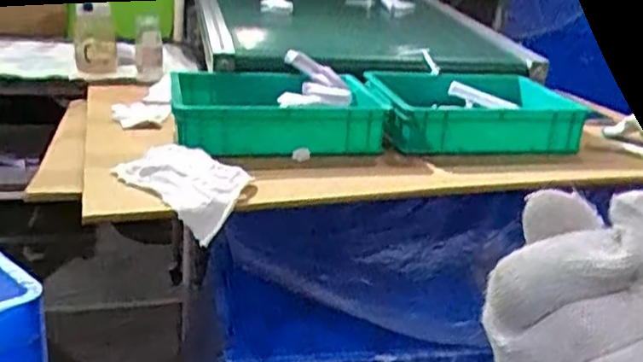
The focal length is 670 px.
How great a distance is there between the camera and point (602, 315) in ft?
0.72

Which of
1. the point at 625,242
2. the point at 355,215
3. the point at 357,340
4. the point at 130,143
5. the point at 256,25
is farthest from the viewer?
the point at 256,25

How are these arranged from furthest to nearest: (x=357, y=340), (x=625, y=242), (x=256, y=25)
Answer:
(x=256, y=25) → (x=357, y=340) → (x=625, y=242)

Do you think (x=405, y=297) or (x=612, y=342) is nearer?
(x=612, y=342)

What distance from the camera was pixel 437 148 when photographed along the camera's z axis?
1.09 m

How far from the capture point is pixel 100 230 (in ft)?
7.25

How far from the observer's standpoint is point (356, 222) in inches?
38.31

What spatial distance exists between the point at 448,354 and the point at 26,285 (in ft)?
2.59

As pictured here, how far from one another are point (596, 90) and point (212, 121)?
881mm

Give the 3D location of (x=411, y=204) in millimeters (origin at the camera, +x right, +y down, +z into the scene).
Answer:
(133, 35, 988)

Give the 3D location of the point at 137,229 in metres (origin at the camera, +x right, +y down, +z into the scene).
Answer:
(-0.587, 0.154, 2.141)

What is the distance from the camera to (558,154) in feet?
3.74

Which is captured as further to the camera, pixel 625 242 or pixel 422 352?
pixel 422 352

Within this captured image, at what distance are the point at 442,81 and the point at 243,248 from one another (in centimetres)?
51.6

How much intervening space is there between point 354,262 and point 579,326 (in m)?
0.82

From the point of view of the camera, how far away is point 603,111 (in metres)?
1.43

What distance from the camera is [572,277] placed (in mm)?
222

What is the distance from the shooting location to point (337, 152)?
103.3 cm

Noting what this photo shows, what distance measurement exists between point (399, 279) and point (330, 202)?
0.24 meters

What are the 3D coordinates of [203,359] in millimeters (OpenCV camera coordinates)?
(-222, 335, 1258)

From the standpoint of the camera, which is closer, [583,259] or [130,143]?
[583,259]

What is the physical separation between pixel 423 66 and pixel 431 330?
507 millimetres

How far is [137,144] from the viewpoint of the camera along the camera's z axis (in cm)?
106.5
